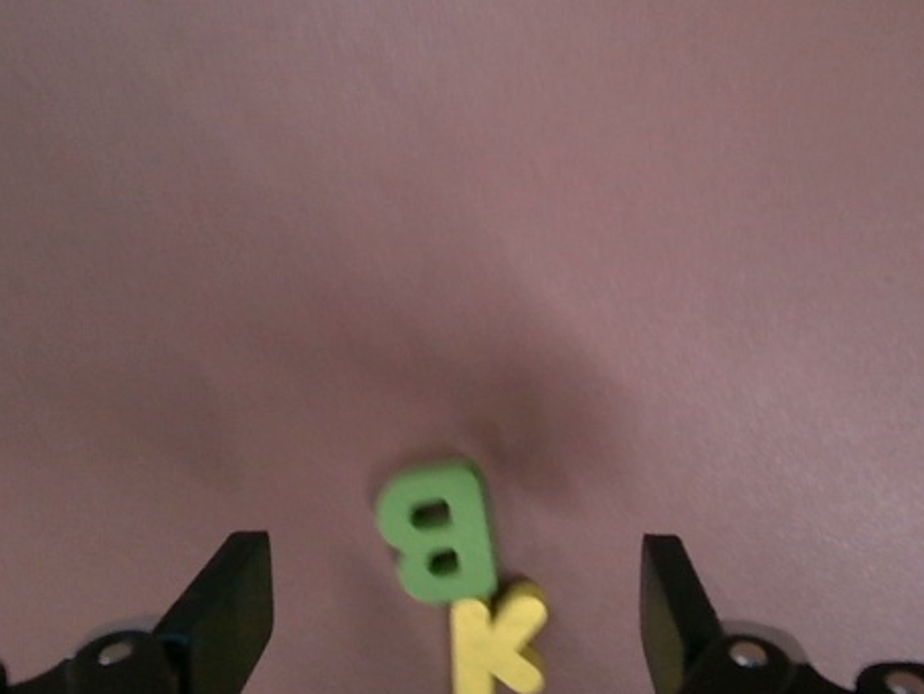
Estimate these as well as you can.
[request] Edge to edge, how wide is the small green letter at pixel (431, 512)?
[reply] 0.9 inches.
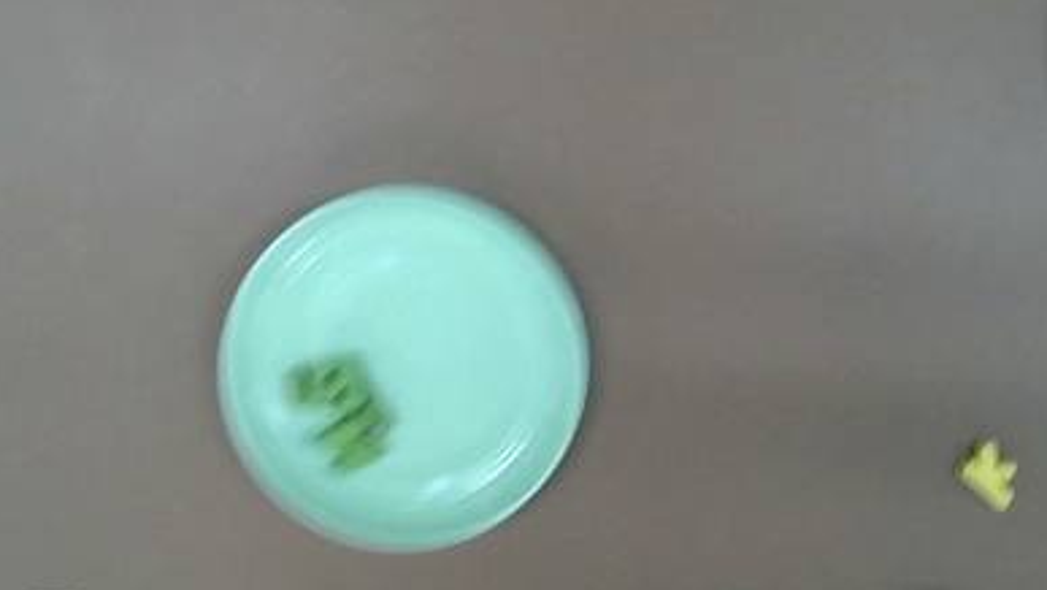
[request] Edge to edge, how wide is the green plate at pixel (428, 290)?
[reply] 8.0 inches.
